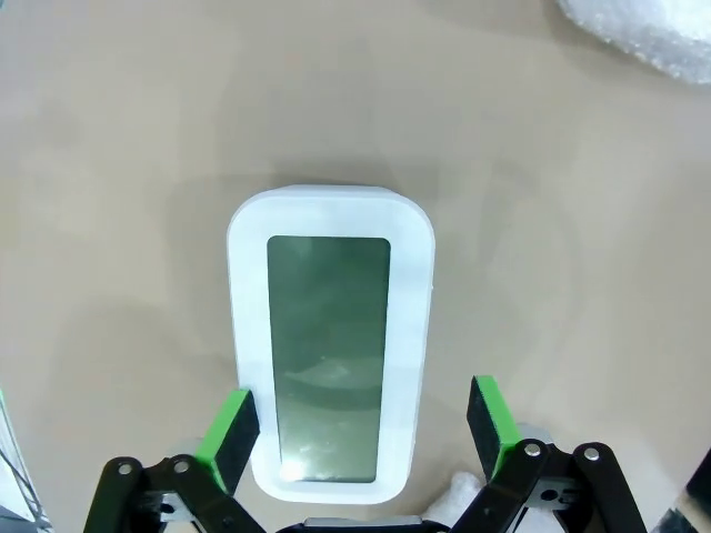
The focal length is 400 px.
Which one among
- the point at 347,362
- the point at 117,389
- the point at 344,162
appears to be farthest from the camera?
the point at 117,389

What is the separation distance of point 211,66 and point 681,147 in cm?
24.6

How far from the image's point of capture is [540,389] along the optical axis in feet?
0.674

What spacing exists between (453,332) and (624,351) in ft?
0.377

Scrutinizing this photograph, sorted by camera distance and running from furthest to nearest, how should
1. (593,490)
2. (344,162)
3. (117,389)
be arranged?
(117,389)
(344,162)
(593,490)

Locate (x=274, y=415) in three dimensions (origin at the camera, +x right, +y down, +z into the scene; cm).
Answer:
(-3.2, 5.4, 14.9)

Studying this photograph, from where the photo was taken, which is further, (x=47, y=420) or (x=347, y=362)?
(x=47, y=420)

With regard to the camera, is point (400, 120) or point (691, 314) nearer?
point (400, 120)

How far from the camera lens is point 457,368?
0.651 feet

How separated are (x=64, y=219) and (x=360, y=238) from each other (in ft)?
0.506

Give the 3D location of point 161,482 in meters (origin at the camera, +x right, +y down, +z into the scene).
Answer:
(-0.050, 0.053, 0.085)

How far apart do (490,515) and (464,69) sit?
16.4 cm

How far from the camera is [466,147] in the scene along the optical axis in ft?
0.544

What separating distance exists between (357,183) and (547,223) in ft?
0.302

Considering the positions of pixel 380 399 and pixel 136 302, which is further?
pixel 136 302

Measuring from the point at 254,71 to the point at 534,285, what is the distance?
163 mm

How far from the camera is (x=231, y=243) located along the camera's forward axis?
0.419 feet

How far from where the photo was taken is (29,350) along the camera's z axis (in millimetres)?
188

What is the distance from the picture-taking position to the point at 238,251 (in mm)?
129

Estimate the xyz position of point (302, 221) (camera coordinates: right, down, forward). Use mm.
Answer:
(-17, -17, 127)

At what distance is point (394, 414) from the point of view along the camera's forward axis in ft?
0.498

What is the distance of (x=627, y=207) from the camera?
176mm

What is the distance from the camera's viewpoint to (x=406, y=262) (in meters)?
0.133
